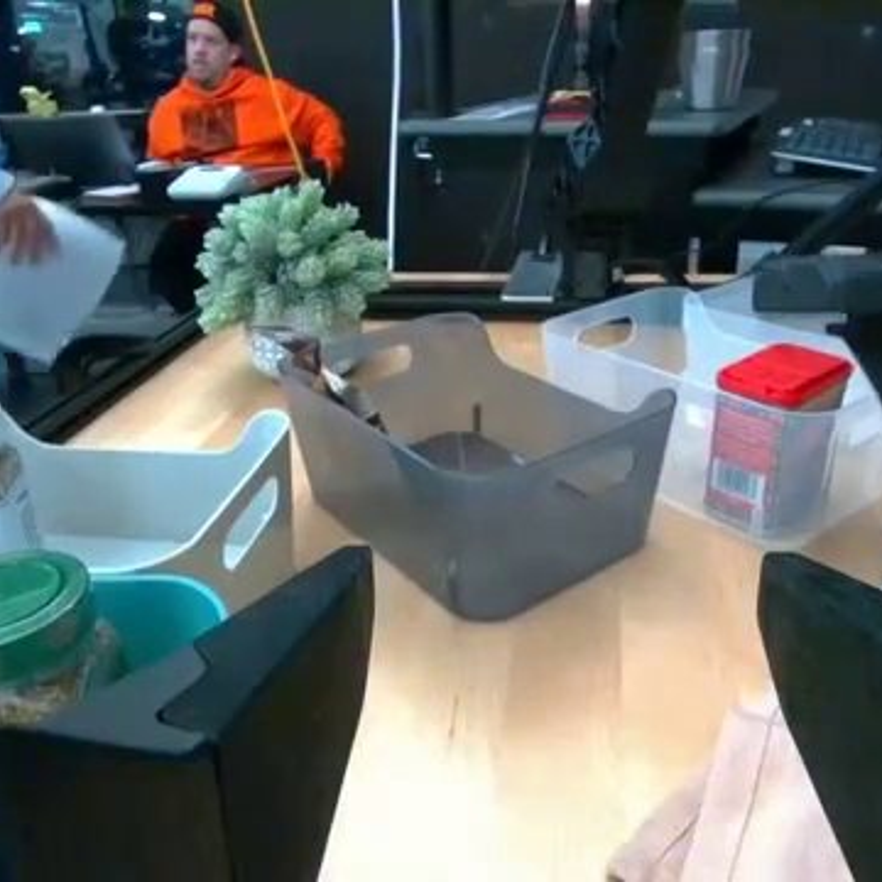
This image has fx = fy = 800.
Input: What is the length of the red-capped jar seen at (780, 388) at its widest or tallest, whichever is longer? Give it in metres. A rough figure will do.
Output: 0.10 metres
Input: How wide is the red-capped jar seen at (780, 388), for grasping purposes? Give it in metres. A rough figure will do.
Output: 0.06 metres
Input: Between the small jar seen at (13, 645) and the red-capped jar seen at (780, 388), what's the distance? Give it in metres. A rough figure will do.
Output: 0.34 metres
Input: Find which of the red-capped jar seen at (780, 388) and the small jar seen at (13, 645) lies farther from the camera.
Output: The red-capped jar
